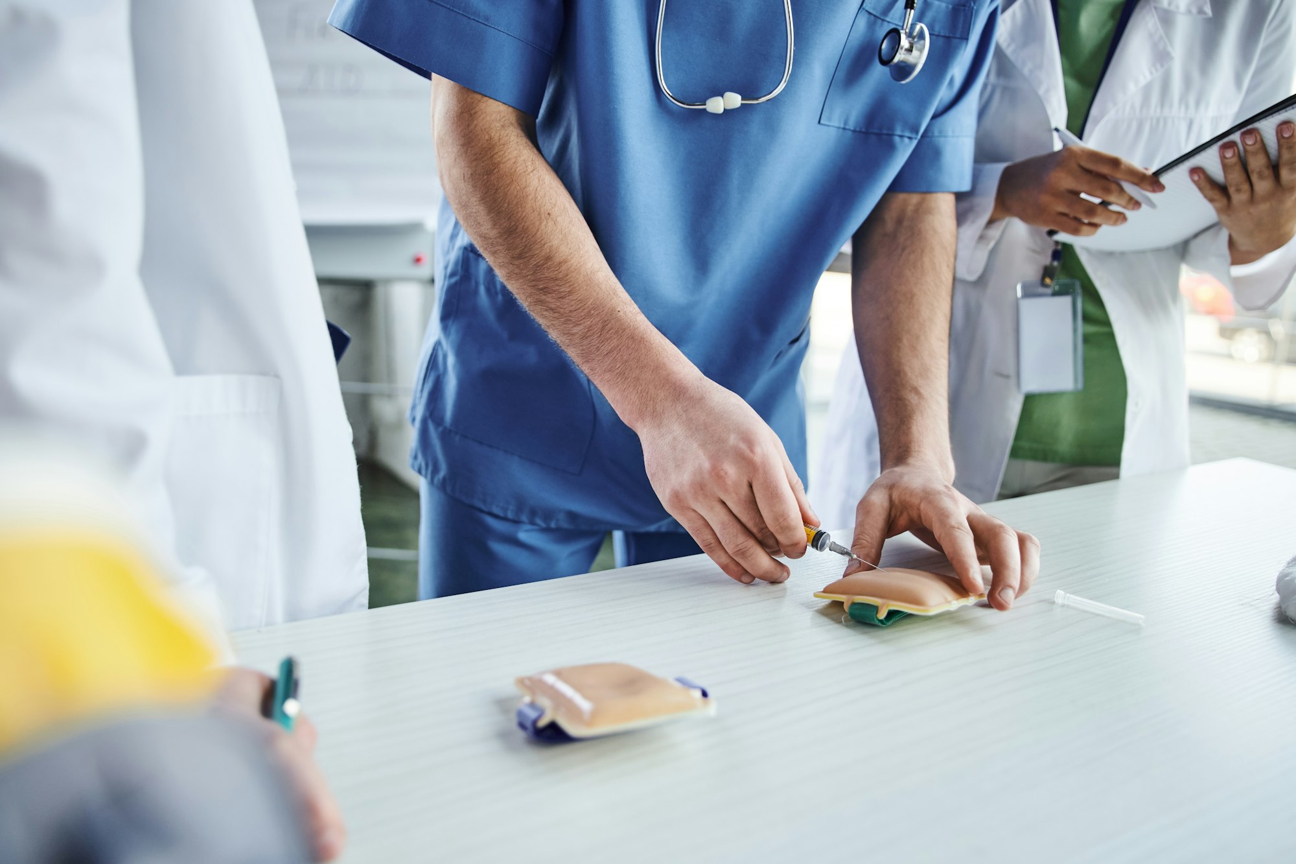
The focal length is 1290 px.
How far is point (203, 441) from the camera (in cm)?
67.4
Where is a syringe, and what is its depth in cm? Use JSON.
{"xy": [828, 545], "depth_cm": 82.7}
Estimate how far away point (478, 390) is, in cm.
100.1
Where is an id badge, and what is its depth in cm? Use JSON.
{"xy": [1050, 338], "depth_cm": 118.5}
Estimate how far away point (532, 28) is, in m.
0.858
